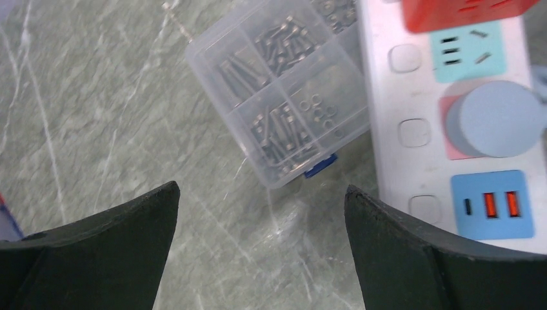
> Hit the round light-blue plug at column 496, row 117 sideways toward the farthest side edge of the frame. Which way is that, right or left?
Left.
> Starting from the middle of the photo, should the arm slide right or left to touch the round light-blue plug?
Right.
